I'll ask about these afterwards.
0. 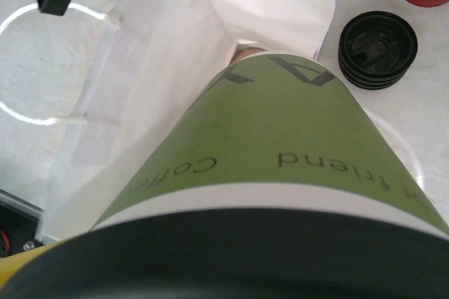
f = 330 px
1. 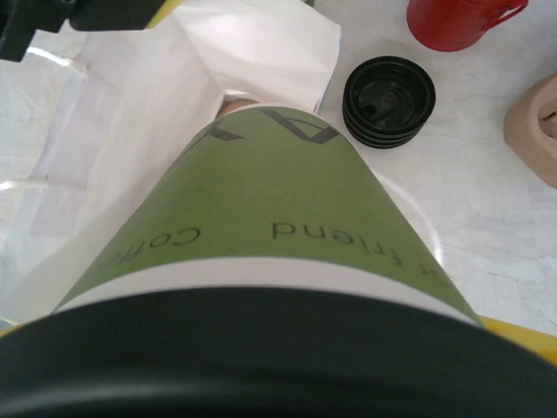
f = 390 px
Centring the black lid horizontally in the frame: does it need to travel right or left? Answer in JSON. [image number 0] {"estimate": "left"}
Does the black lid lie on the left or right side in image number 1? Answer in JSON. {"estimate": "right"}
